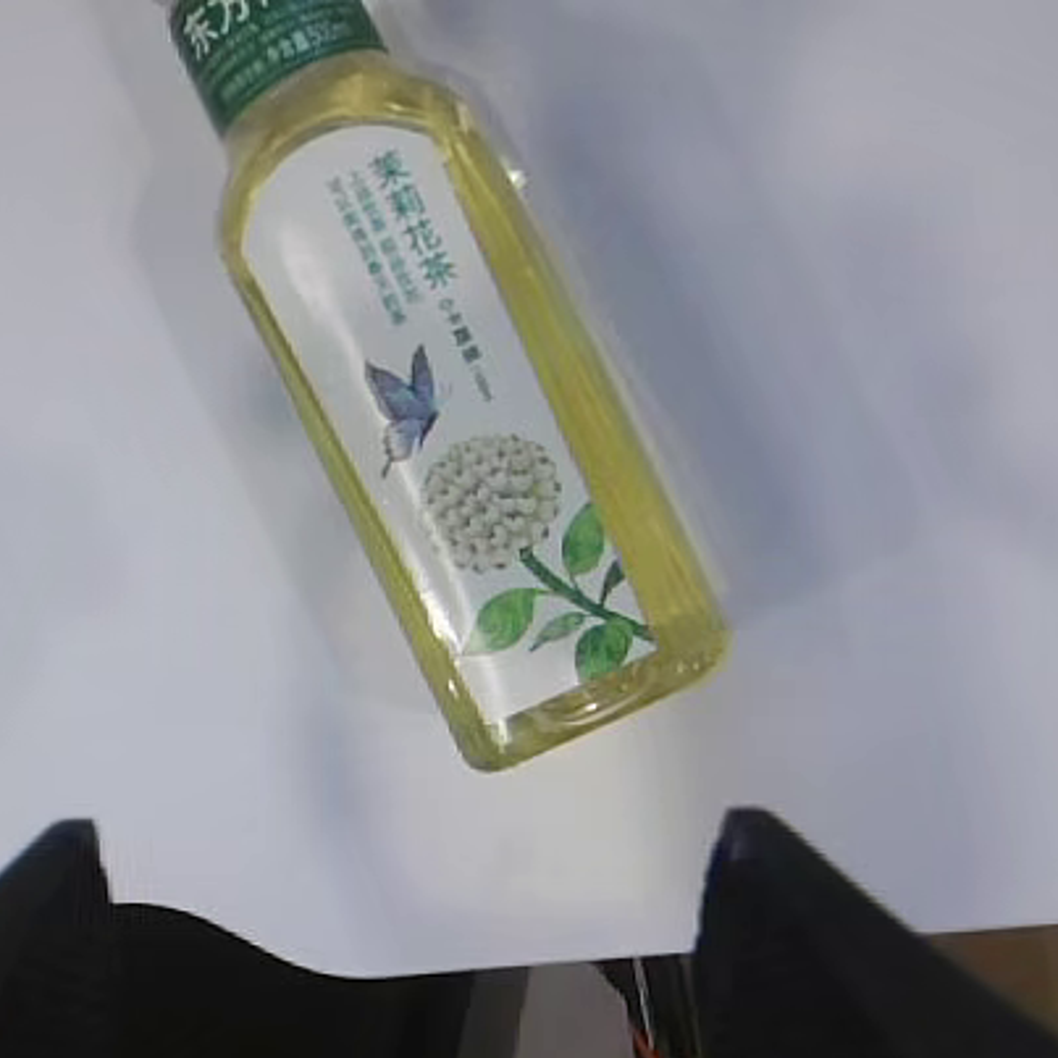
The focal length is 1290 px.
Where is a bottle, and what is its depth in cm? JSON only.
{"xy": [460, 434], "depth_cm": 24.4}
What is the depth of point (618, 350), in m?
0.300
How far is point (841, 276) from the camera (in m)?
0.290
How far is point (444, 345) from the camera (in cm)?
24.4
